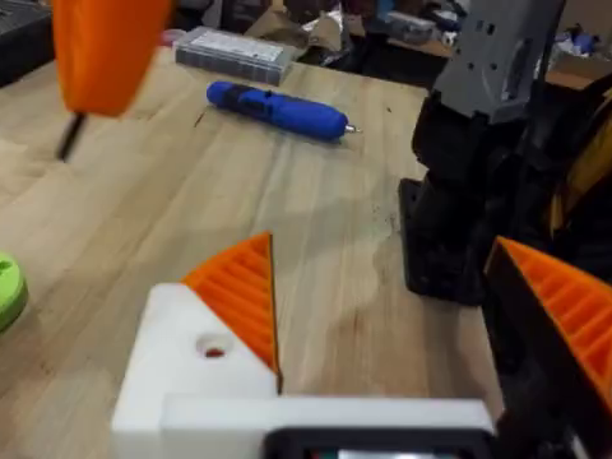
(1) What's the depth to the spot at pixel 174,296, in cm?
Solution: Depth: 14.2 cm.
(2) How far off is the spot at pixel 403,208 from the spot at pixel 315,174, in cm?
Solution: Approximately 11.6 cm.
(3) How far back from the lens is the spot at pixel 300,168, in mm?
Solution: Roughly 580 mm.
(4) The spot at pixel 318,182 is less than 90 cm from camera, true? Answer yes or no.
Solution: yes
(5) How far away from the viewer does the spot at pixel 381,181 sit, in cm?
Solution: Maybe 59.3 cm.
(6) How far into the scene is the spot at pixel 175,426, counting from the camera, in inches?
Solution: I'd estimate 3.9 in.
